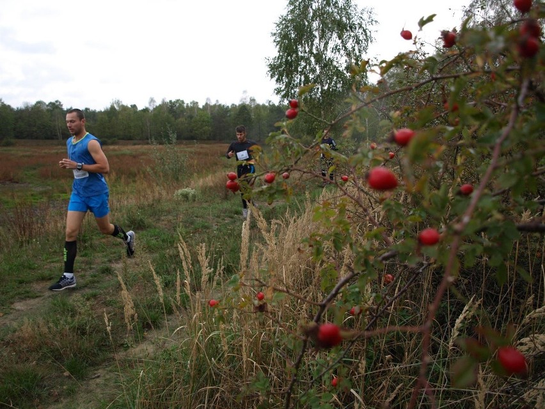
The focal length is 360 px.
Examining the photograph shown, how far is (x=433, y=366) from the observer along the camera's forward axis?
1.88 metres

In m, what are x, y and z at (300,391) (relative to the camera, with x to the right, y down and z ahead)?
(0.13, 0.87, 1.67)

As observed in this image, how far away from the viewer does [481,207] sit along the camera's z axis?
0.70m

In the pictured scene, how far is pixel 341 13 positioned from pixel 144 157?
664 inches

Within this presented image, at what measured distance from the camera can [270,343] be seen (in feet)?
6.70

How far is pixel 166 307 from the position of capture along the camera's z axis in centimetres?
342

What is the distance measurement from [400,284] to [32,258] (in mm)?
4669

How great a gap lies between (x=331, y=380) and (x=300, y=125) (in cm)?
1686

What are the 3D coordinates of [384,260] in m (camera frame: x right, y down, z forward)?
(0.33, 0.16, 1.05)

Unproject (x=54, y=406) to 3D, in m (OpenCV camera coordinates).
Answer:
(-1.39, 1.29, 2.28)

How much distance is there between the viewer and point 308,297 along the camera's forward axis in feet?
7.93

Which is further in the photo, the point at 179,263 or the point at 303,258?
the point at 179,263

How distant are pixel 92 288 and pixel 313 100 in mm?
14372

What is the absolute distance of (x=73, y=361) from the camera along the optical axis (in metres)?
2.61

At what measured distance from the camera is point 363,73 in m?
1.34

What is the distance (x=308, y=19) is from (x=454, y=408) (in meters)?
17.5

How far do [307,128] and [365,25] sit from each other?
555 centimetres

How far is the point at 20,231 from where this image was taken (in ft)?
17.4

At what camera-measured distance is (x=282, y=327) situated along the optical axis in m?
1.38

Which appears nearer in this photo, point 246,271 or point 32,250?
point 246,271

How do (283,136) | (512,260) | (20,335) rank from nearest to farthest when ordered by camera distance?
(283,136) < (512,260) < (20,335)

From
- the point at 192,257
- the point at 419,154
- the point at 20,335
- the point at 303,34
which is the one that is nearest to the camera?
the point at 419,154

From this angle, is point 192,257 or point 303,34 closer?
point 192,257
